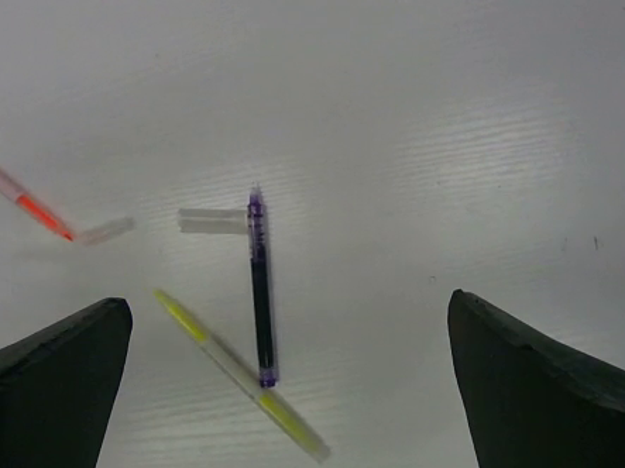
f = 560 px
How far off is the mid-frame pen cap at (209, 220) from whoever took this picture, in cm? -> 34.0 centimeters
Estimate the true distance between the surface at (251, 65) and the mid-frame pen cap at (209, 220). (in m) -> 0.097 meters
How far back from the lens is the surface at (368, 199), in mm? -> 324 millimeters
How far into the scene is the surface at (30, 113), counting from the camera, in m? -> 0.358 meters
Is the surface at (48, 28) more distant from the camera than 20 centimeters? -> yep
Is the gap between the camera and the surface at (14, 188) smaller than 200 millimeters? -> nope
